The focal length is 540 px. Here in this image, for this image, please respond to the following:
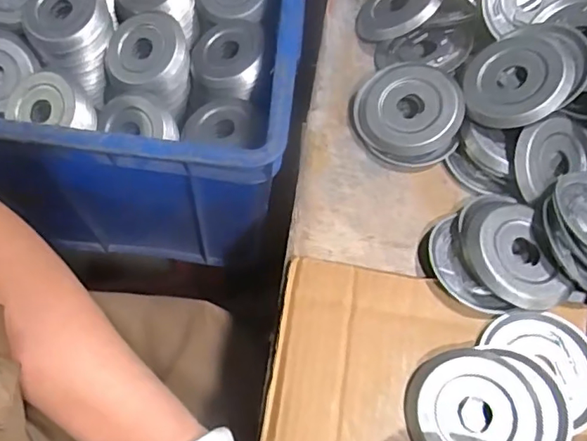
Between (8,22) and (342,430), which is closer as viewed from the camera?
(342,430)

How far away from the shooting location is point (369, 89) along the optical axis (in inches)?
19.35

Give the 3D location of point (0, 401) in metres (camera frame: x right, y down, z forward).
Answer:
(-0.134, 0.082, 0.241)

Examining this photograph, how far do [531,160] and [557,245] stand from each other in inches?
2.93

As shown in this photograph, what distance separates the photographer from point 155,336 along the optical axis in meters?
0.500

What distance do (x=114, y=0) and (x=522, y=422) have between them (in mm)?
568

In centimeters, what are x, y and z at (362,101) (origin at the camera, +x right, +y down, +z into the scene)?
(6.1, -10.6, 49.0)

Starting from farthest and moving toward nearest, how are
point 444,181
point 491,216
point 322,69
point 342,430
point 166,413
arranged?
point 322,69 > point 444,181 > point 491,216 > point 342,430 > point 166,413

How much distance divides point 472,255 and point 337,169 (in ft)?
0.440

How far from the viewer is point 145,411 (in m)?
0.308

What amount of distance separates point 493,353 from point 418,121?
7.79 inches

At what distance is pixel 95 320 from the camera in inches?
13.04

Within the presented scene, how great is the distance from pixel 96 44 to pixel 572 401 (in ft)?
1.723

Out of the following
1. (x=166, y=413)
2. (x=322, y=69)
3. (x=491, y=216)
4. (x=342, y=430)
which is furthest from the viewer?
(x=322, y=69)

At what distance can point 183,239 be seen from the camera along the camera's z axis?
633 millimetres

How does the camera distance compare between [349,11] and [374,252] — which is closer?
[374,252]

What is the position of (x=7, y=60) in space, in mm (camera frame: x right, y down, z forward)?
(-291, -163, 536)

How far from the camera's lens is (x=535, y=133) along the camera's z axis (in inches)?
17.75

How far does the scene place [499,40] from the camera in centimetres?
48.6

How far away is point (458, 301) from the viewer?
1.387 feet

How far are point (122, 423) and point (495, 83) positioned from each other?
15.36 inches

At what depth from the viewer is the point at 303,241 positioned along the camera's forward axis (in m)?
0.443

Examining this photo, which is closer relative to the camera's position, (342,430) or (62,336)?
(62,336)
